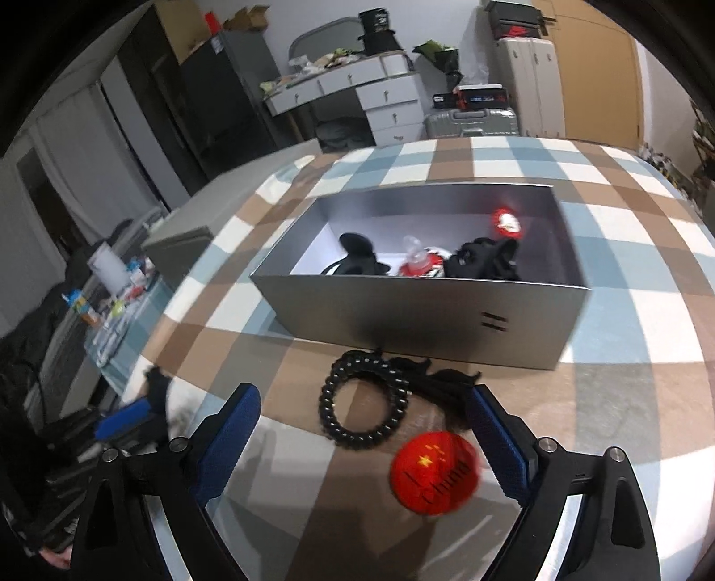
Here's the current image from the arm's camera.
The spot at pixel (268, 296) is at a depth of 17.1 cm.
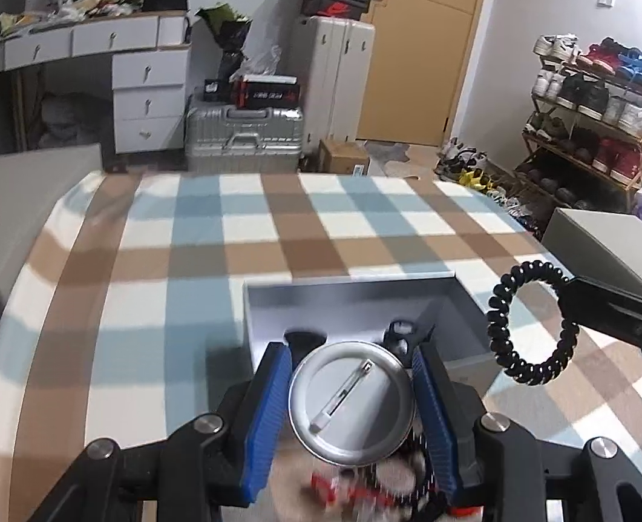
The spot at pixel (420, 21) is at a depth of 192.7 cm.
